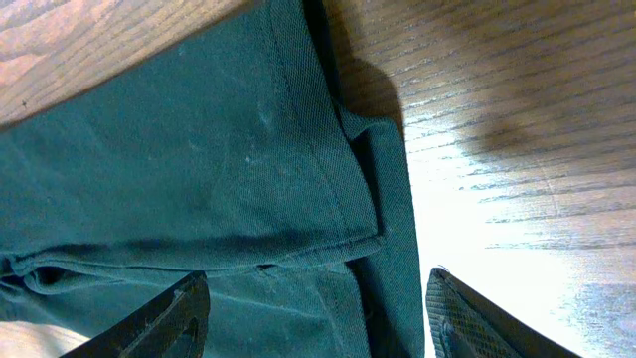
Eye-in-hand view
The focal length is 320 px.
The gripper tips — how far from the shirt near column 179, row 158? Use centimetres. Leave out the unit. 13.2
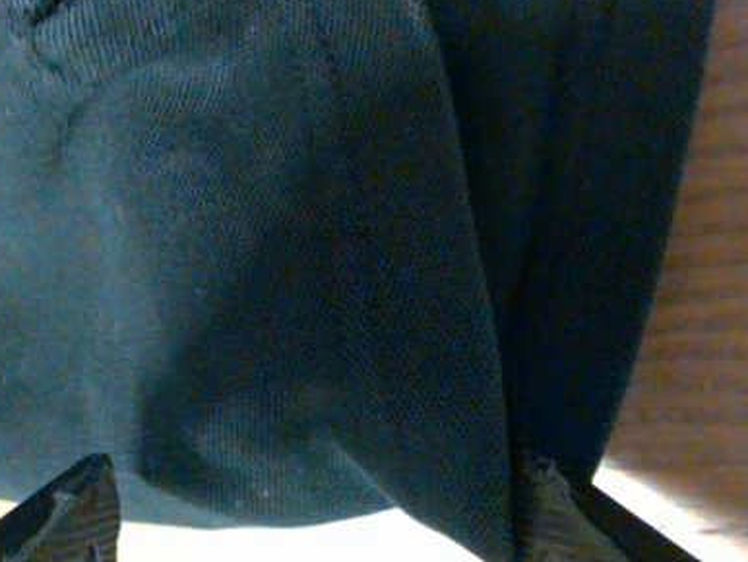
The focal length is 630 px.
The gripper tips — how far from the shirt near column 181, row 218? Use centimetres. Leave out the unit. 5.3
